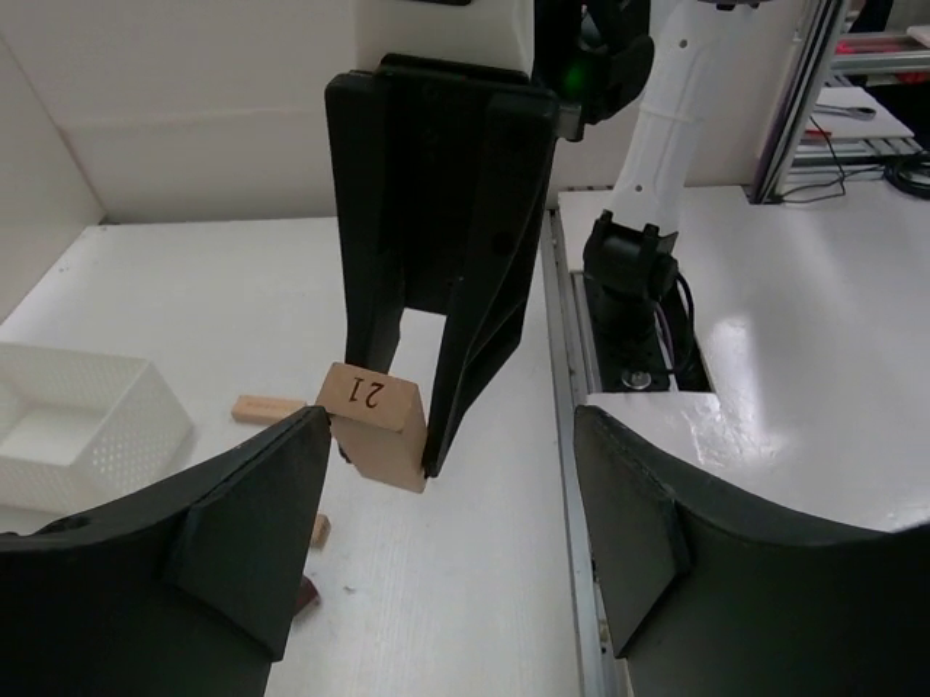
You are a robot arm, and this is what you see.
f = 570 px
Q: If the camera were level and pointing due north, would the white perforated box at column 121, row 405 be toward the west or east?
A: west
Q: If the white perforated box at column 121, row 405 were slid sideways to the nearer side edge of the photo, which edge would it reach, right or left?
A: left
